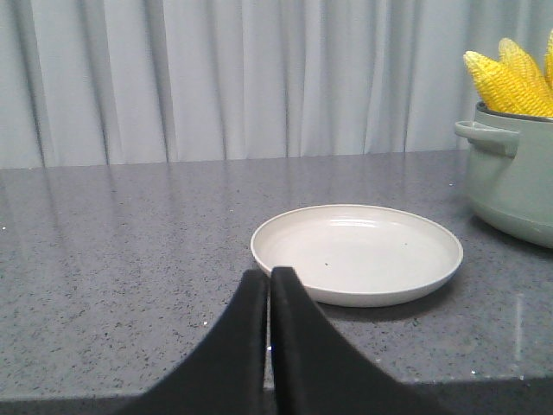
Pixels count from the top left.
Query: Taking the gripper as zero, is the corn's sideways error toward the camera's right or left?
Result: right
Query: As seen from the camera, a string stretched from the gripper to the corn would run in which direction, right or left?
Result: right
